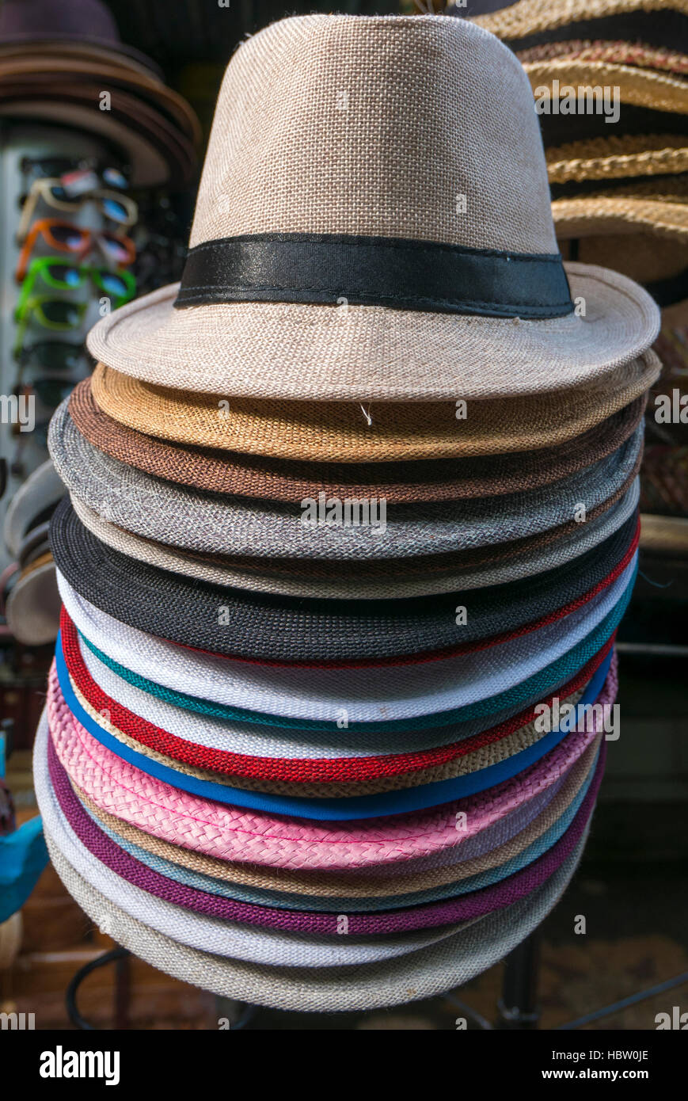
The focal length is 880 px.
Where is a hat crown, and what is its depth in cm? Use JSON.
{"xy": [378, 137], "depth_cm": 41.5}
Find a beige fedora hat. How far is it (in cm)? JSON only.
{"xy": [374, 230], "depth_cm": 41.7}
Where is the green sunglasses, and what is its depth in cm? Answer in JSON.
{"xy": [77, 280], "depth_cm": 101.3}
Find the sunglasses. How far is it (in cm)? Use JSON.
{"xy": [75, 203], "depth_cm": 98.7}
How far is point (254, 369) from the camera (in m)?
0.39
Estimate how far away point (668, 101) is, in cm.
56.1
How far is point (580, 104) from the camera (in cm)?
56.3
